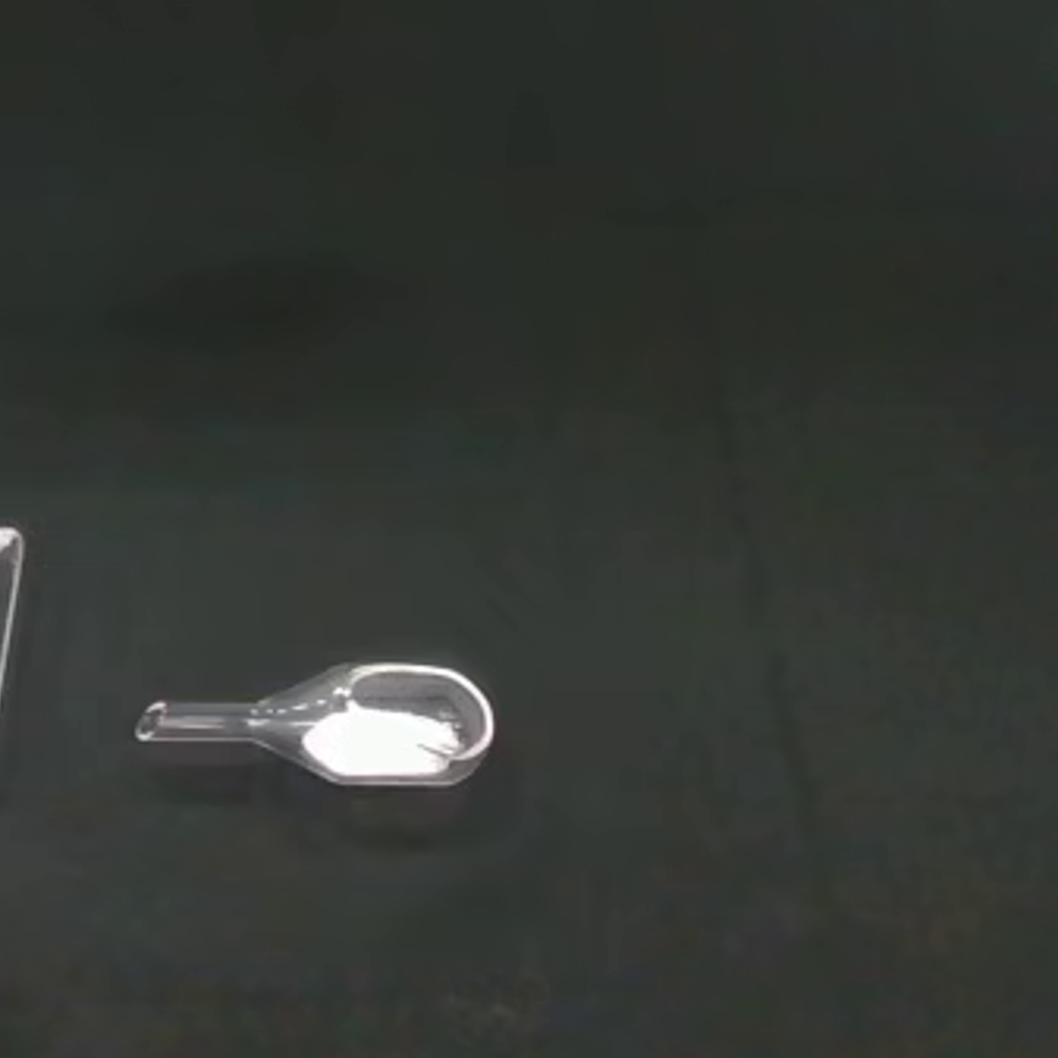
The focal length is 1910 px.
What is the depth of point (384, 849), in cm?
56.0
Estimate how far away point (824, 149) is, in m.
0.824
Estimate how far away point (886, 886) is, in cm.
55.8
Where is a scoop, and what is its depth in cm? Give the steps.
Pixel: (368, 723)
Edges: (139, 725), (491, 725)
Size in pixels = 491 - 139 = 352 px
True size ≈ 10.7 cm
Distance = focal length * true size / size in pixels = 1910 * 10.7 / 352 = 58.1 cm
